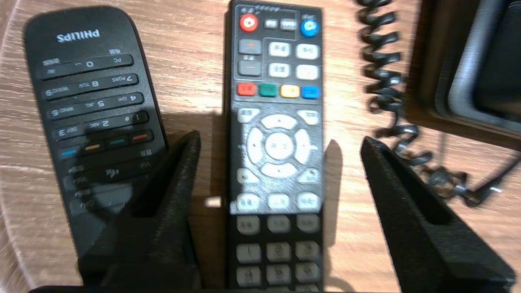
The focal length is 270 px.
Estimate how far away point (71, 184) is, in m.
0.11
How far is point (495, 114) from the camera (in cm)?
13.6
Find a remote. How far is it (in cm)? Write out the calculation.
Location: (276, 170)
Edge pixels: (228, 146), (322, 145)
Size in pixels = √((322 − 228)² + (146 − 145)²) = 94 px
Physical size ≈ 4.3 cm
Distance = focal length × physical size ÷ size in pixels = 270 × 4.3 ÷ 94 = 12.4 cm
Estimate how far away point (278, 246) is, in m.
0.10
